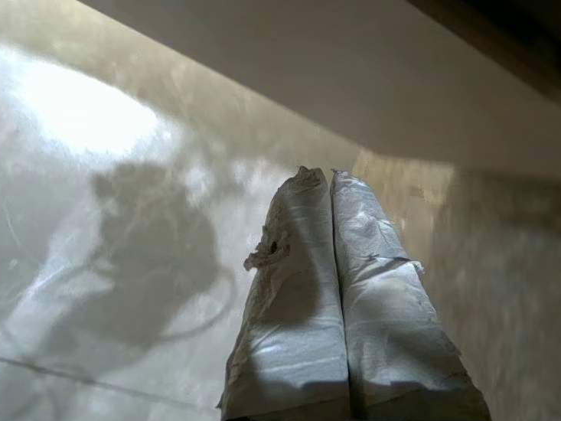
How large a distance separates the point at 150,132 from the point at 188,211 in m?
0.108

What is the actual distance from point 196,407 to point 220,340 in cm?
9.9

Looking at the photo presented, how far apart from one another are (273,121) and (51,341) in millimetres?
389

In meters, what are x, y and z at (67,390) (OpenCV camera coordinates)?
(-0.267, 0.226, 0.616)

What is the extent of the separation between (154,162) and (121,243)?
10.7 centimetres

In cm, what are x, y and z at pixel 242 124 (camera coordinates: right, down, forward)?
(-4.9, -11.0, 63.0)

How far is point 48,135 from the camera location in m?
0.559

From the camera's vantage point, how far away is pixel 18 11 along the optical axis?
1.732 feet

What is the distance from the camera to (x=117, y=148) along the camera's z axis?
0.586 meters

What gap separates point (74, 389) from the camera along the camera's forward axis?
2.025ft

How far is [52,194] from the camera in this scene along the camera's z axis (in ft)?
1.869

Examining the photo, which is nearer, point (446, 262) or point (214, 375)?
point (446, 262)

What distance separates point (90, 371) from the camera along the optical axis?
62.0 centimetres

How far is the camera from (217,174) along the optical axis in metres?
0.631

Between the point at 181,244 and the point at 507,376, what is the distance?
40.8 centimetres

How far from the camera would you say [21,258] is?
1.865ft

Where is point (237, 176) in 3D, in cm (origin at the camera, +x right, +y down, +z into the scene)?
(-5.6, -4.4, 64.0)

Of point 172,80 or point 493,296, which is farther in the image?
point 172,80

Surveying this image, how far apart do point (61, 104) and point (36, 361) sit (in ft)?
1.018

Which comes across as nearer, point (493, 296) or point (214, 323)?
point (493, 296)

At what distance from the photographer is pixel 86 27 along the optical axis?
1.816 feet
